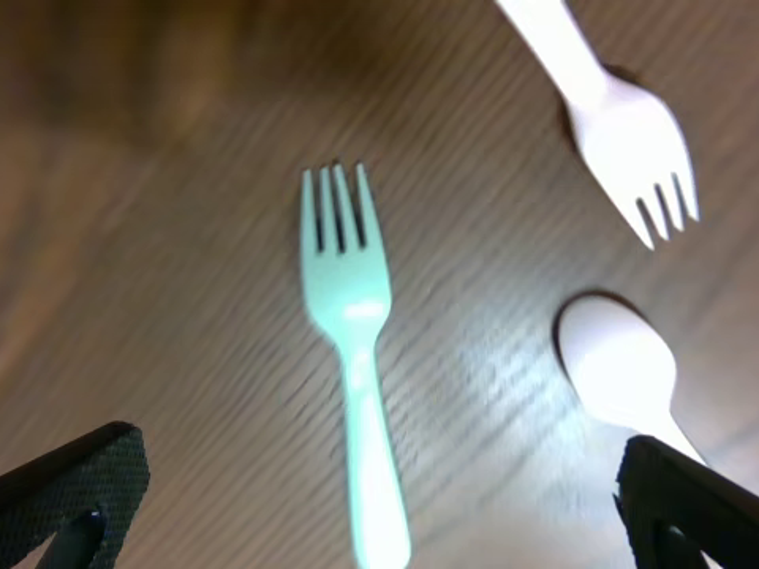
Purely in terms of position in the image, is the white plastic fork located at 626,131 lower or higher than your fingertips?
higher

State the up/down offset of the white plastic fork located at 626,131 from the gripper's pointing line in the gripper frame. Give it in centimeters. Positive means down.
-4.9

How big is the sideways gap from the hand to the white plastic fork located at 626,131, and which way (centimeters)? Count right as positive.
7.2

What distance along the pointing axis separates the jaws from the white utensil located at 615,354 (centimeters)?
7.2

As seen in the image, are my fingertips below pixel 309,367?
yes

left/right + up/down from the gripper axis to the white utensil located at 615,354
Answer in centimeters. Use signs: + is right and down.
7.8, 2.0

